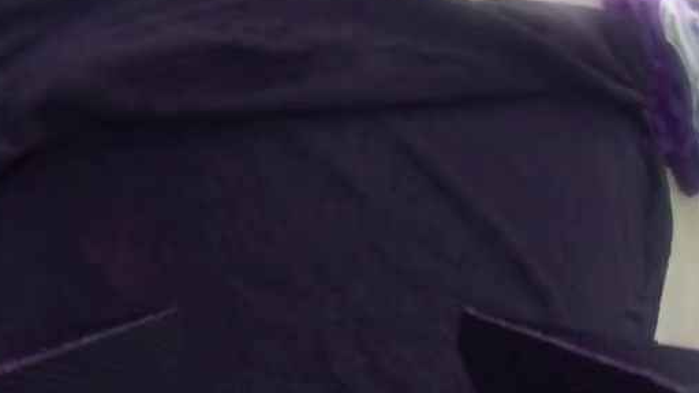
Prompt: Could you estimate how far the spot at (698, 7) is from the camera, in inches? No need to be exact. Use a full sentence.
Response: The z-distance from the camera to the spot at (698, 7) is 17 inches.

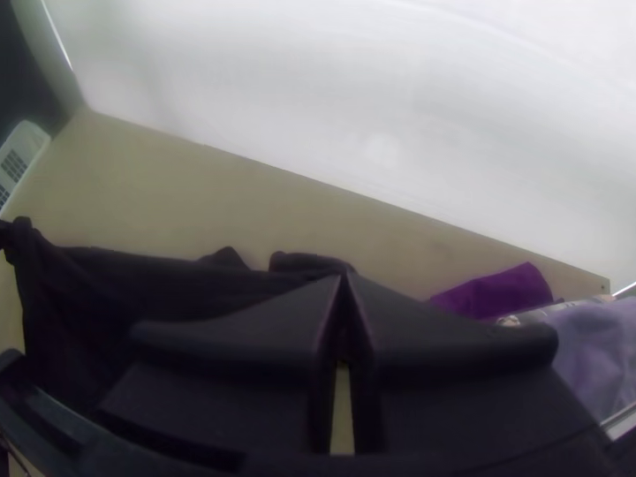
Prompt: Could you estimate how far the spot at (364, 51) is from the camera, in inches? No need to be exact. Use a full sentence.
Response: The z-distance from the camera to the spot at (364, 51) is 13 inches.

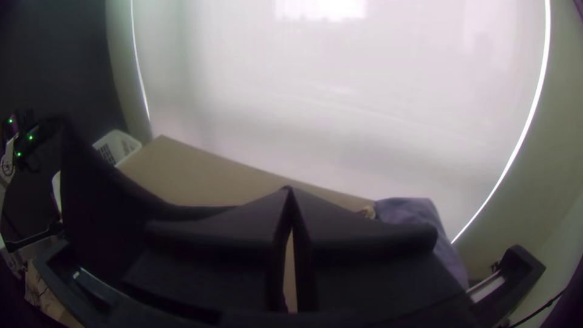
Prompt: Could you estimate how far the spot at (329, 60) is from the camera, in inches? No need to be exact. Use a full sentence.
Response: The z-distance from the camera to the spot at (329, 60) is 23 inches.

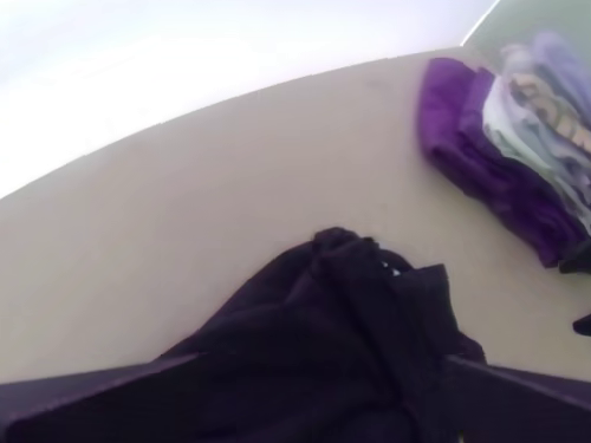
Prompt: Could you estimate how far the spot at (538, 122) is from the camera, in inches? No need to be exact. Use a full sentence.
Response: The z-distance from the camera to the spot at (538, 122) is 15 inches.

